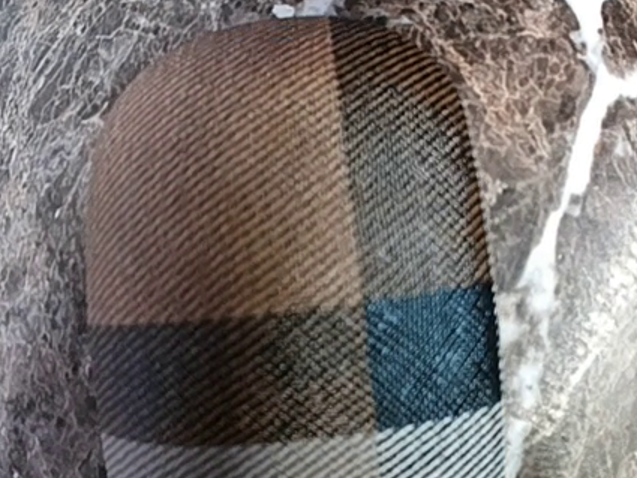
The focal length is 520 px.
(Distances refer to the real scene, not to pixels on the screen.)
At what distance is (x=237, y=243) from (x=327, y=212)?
1.1 cm

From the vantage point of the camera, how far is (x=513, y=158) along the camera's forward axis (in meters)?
0.104

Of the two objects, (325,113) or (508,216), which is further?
(508,216)

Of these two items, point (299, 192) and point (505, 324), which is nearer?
point (299, 192)

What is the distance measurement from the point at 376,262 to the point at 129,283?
3.2 cm

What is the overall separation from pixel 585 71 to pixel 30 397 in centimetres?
16.0

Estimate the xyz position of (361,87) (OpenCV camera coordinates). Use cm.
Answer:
(0.6, -2.0, 6.5)

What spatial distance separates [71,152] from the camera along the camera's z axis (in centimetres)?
12.4

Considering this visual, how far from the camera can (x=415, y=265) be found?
6.2 cm

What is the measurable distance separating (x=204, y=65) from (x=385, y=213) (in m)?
0.032

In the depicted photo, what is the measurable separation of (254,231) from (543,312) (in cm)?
6.9

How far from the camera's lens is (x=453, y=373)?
61mm

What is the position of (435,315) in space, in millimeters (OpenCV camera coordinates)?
(14, 9, 62)

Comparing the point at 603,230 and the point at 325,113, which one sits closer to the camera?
the point at 325,113

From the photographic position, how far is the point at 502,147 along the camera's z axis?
0.105 meters

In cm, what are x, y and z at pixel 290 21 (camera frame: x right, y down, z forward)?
(-0.4, -3.2, 7.2)

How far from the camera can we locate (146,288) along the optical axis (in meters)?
0.063

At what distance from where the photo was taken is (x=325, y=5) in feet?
0.381

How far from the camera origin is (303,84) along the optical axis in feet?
0.211

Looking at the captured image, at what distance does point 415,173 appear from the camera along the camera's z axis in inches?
2.54

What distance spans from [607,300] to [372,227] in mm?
67
